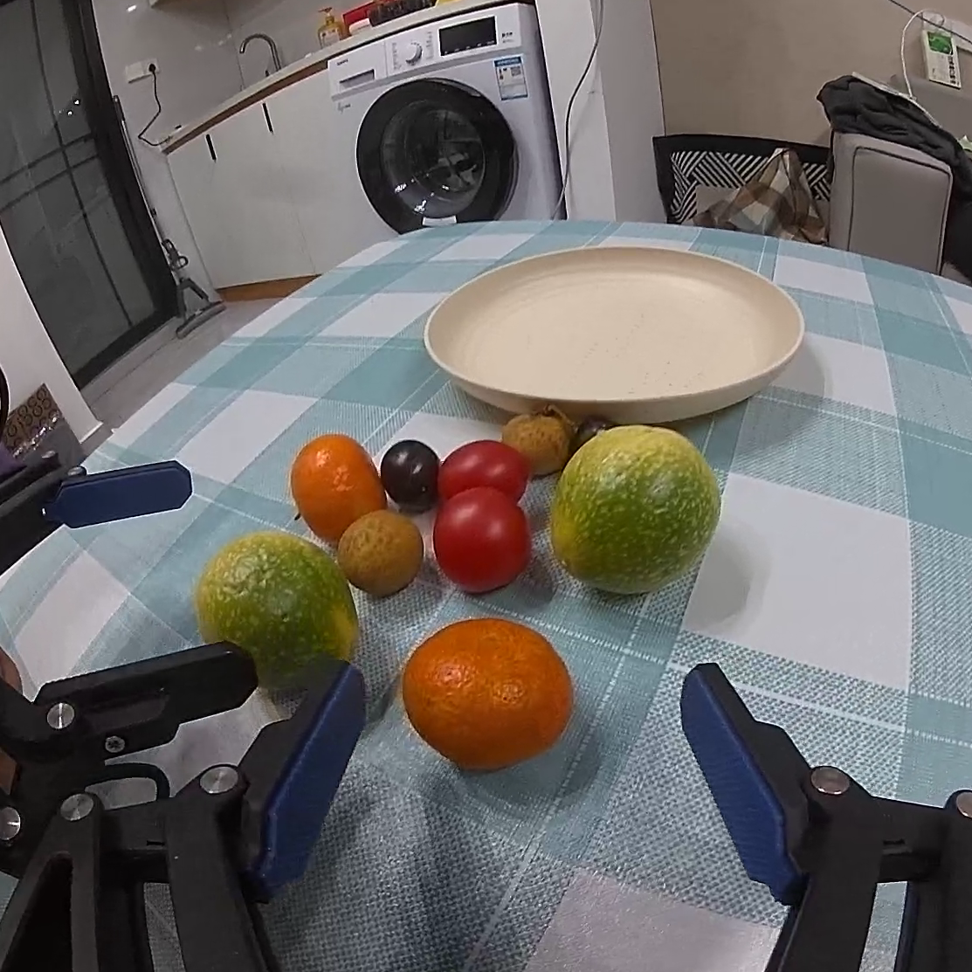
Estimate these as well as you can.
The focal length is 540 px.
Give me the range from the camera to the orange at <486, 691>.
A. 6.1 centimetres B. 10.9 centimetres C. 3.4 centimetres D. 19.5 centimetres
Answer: B
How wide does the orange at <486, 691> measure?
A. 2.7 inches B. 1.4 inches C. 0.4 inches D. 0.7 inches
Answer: B
